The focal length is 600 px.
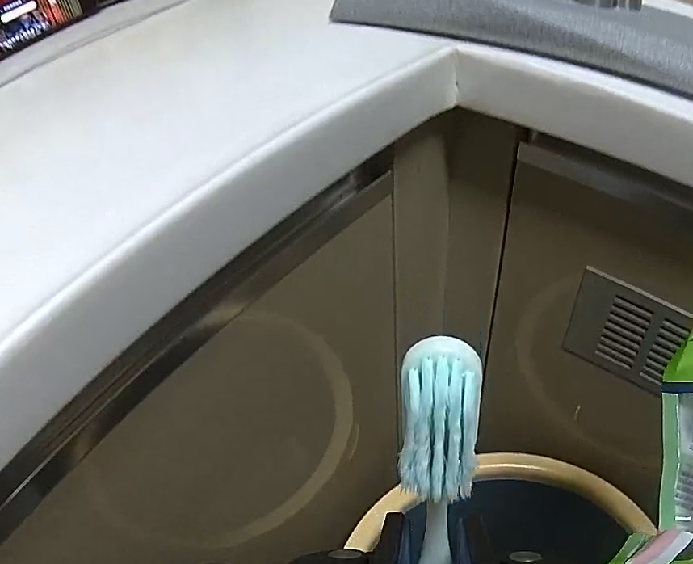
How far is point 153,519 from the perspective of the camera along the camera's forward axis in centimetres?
28.2

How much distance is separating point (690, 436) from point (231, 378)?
21.7 centimetres

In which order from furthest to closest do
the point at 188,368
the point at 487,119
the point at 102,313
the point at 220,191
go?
the point at 487,119 > the point at 188,368 > the point at 220,191 > the point at 102,313

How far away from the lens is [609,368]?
1.375 ft

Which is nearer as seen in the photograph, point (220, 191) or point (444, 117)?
point (220, 191)

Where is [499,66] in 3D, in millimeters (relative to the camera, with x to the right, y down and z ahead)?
(83, -126, 323)

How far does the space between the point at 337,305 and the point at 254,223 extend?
114 millimetres

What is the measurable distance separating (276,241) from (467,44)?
0.165 metres

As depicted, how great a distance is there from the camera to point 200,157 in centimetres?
25.5

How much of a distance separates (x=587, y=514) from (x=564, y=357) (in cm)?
15.5

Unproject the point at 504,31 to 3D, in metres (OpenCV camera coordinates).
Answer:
(0.086, -0.151, 0.324)

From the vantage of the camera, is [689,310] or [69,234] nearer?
[69,234]

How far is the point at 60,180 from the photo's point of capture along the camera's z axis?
259mm

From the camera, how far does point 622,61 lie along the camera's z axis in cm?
29.4

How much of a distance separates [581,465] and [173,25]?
0.518m

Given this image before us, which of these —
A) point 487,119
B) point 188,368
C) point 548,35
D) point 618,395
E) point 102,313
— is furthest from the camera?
point 618,395

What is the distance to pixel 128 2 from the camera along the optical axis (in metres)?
0.540

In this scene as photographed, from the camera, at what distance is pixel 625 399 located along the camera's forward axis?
424 mm

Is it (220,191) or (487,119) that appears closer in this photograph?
(220,191)

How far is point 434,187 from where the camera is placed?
40.7 cm

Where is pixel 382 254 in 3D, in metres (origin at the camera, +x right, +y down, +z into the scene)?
(0.023, -0.018, 0.383)

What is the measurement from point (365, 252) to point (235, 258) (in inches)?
4.32

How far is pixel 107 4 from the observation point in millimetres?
537
